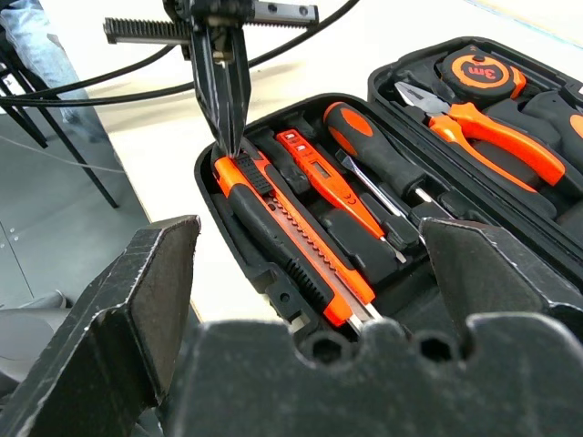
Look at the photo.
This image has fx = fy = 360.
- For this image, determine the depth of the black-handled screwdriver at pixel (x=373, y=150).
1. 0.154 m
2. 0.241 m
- 2. 0.241 m
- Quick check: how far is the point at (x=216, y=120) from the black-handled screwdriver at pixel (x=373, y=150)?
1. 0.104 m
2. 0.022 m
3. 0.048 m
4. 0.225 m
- 1. 0.104 m
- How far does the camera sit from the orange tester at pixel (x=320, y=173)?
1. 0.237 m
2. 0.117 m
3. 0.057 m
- 1. 0.237 m
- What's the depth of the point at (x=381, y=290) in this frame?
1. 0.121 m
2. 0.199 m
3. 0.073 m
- 2. 0.199 m
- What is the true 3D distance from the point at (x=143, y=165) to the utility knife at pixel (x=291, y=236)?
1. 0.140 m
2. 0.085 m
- 1. 0.140 m
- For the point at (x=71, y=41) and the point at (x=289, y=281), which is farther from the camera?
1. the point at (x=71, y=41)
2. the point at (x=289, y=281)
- 1. the point at (x=71, y=41)
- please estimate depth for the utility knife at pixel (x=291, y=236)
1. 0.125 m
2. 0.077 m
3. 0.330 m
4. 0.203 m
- 4. 0.203 m
